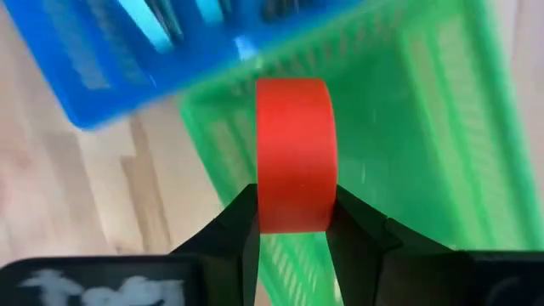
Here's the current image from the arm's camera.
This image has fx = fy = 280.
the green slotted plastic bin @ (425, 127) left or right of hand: Right.
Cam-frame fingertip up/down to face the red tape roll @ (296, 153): Up.
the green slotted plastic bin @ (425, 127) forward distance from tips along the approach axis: 5 cm.
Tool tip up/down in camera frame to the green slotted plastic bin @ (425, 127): Up.
